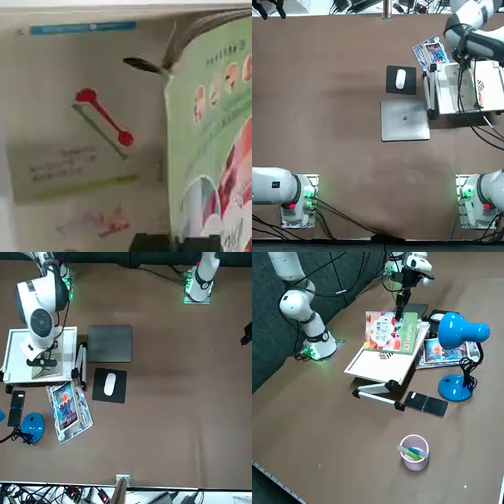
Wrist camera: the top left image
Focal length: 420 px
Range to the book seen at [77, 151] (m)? around 0.245m
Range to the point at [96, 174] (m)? around 0.255m
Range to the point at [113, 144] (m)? around 0.250m
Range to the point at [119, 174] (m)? around 0.260m
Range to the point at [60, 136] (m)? around 0.238m
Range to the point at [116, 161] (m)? around 0.255m
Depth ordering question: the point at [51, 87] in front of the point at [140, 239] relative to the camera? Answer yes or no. no
